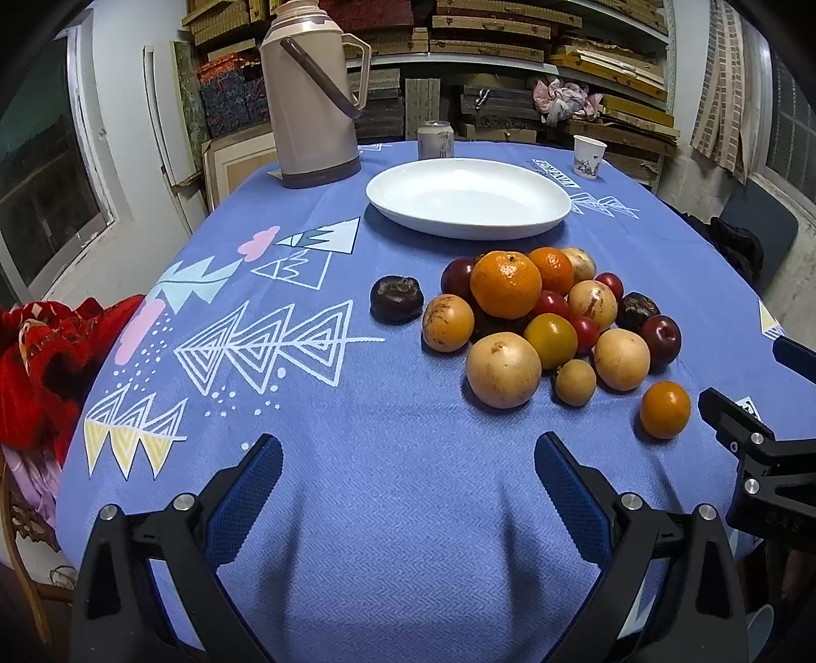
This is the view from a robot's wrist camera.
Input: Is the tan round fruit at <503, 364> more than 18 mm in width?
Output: yes
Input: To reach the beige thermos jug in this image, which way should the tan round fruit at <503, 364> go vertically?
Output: up
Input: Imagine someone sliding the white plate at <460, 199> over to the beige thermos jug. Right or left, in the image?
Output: left
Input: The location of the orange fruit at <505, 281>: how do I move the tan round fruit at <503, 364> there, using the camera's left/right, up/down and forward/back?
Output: 7 mm right, 49 mm up, 16 mm forward
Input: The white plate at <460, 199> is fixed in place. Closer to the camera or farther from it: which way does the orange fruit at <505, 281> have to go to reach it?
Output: farther
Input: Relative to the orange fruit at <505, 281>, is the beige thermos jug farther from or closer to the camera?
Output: farther
